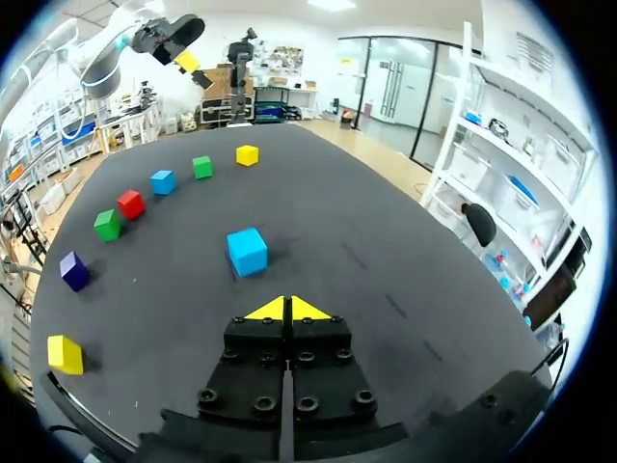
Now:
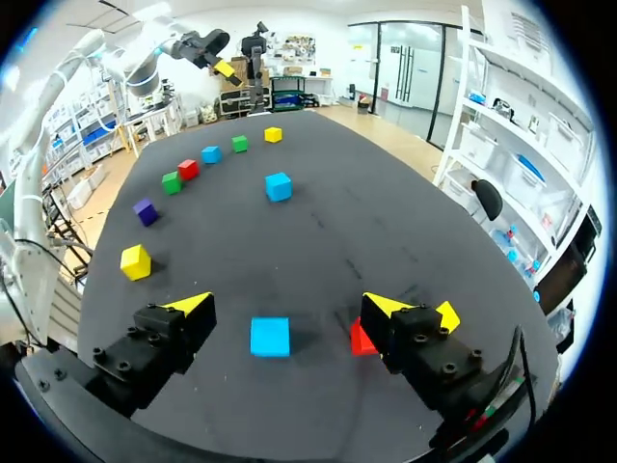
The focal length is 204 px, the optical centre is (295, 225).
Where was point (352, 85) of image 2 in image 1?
[336, 99]
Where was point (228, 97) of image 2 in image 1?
[210, 106]
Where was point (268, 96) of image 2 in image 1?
[250, 107]
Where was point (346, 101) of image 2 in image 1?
[329, 115]
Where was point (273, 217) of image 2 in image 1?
[238, 307]
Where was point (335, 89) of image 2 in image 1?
[318, 102]
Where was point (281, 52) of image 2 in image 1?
[267, 62]
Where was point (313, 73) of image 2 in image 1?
[298, 85]
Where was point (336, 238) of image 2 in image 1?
hidden
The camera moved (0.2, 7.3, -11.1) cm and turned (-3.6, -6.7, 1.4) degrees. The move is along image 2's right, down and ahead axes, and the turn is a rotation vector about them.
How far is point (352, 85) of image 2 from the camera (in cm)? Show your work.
Match in image 1: (336, 99)
Lens distortion: too large to triangulate
Depth by eye ≈ 388.8 cm
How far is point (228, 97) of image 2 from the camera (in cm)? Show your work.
Match in image 1: (210, 106)
Lens distortion: too large to triangulate
Depth by eye ≈ 293.6 cm
